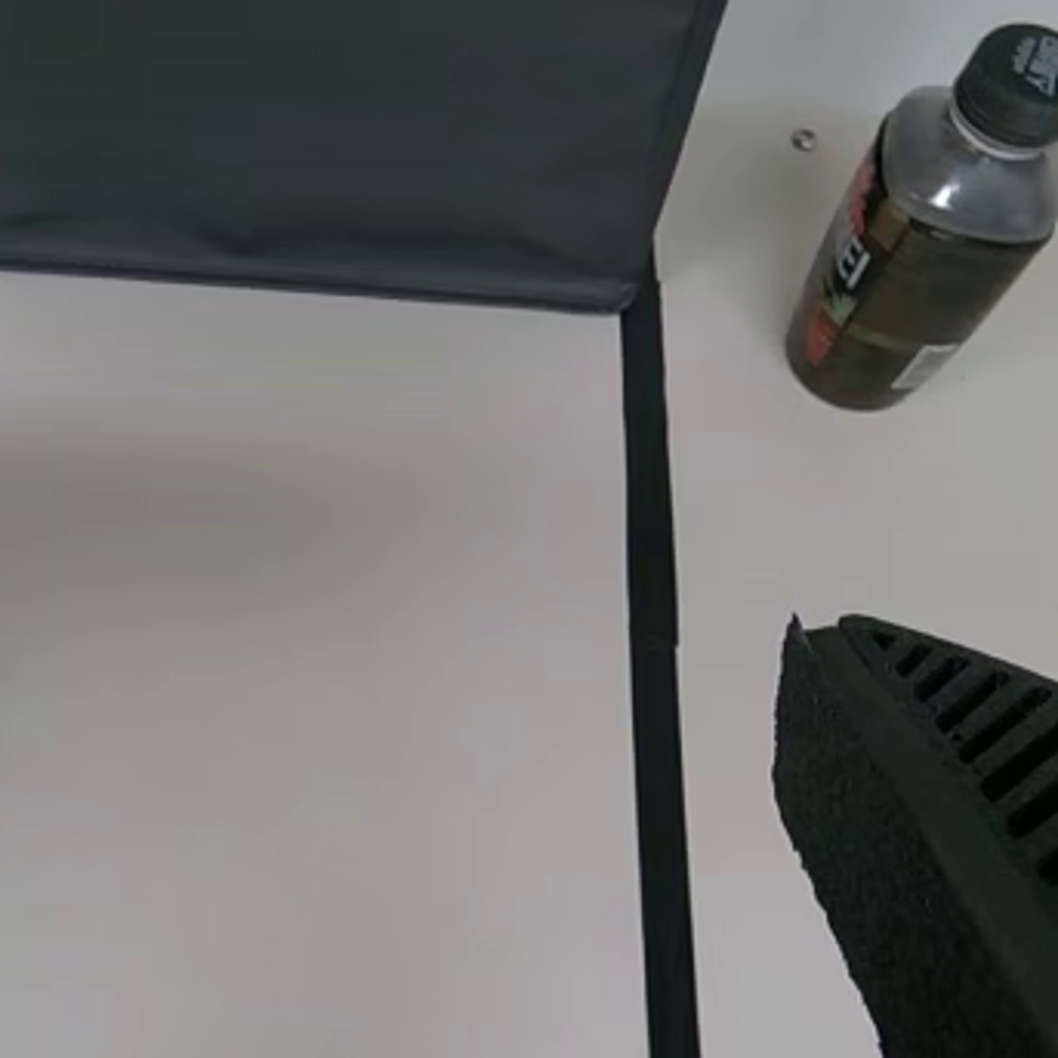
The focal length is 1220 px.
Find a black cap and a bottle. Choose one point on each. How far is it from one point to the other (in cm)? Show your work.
Black cap: pixel (1025, 78), depth ≈ 39.6 cm
Bottle: pixel (957, 192), depth ≈ 42.4 cm
Difference in the image plane ≈ 3.1 cm
Depth difference = 42.4 − 39.6 = 2.8 cm
Straight-line distance = √(difference in the image plane² + depth difference²) = √(3.1² + 2.8²) = 4.2 cm
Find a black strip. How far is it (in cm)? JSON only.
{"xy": [649, 485], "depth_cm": 50.5}
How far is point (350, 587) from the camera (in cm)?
47.6
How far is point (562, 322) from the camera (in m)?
0.54
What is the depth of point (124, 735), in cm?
44.4
